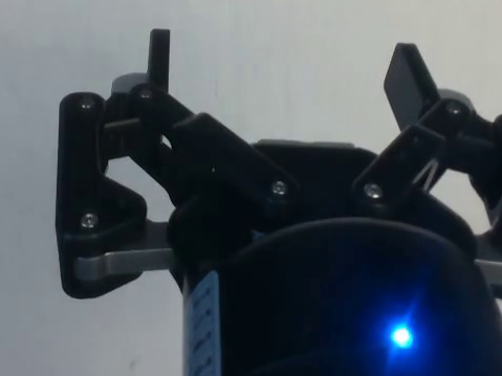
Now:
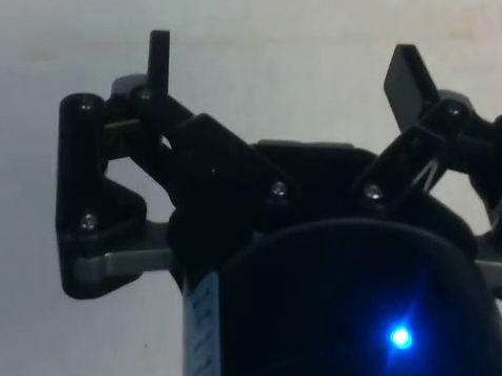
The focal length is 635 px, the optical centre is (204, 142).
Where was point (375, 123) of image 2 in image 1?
out of view
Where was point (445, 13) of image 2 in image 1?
out of view
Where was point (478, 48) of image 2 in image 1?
out of view
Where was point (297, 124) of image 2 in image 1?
out of view
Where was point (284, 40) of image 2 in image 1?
out of view
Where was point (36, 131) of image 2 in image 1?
out of view
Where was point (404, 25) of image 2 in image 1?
out of view
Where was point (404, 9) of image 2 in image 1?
out of view
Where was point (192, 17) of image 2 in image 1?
out of view
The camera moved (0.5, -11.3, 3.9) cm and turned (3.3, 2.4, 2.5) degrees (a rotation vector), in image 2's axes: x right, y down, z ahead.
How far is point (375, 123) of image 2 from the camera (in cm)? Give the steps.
Same point in image 1: out of view, so can't triangulate
Depth by eye ≈ 44.7 cm
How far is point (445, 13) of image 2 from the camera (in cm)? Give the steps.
Same point in image 1: out of view, so can't triangulate
Depth by eye ≈ 42.1 cm
